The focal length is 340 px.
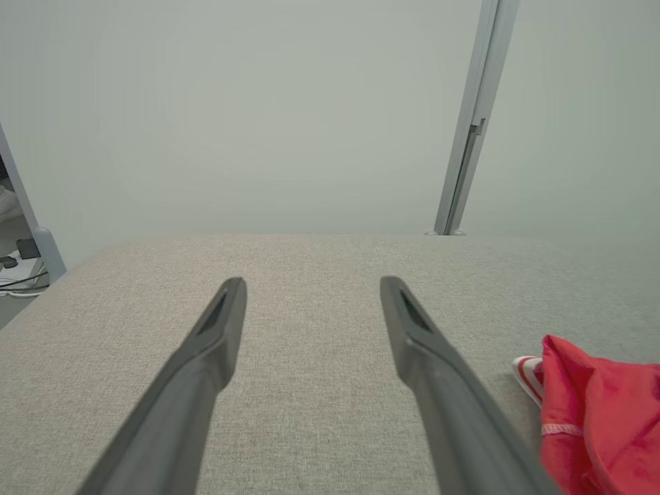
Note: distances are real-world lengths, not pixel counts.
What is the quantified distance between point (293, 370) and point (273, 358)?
0.022 metres

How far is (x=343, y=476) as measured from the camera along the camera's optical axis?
20.4 centimetres

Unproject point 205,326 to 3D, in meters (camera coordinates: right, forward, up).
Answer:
(-0.031, 0.081, -0.020)

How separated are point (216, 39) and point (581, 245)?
73.7 cm

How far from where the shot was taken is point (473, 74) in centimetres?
69.4

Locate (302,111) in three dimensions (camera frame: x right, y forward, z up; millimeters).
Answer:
(-58, 712, 283)

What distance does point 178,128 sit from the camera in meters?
0.715

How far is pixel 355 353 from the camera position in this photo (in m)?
0.289

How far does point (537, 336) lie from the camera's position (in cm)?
31.5

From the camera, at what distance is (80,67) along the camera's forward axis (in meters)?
0.647

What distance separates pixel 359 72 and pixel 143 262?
53.9cm

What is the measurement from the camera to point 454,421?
62 millimetres

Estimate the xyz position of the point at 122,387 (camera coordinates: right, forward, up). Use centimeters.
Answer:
(-16.4, 25.3, -11.1)

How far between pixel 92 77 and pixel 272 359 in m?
0.717

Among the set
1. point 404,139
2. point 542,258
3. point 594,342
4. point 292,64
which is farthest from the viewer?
point 404,139

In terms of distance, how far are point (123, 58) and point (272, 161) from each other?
13.62 inches

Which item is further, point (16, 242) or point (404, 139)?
point (16, 242)

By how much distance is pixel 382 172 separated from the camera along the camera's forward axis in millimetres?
778

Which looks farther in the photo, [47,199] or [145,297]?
[47,199]

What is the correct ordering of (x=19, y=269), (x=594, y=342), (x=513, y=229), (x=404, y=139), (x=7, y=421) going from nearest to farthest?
(x=7, y=421) → (x=594, y=342) → (x=404, y=139) → (x=513, y=229) → (x=19, y=269)

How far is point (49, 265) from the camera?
851 millimetres

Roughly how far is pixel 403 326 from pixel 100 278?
439 mm

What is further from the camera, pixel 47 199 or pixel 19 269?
pixel 19 269
